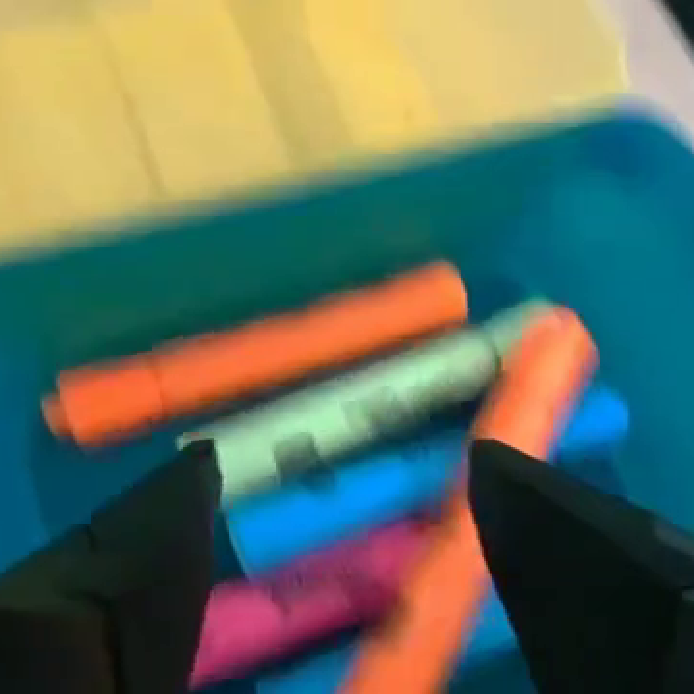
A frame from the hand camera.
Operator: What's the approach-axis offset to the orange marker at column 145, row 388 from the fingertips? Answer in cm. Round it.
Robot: 5 centimetres
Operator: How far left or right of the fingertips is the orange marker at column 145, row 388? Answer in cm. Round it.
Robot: left: 4 centimetres
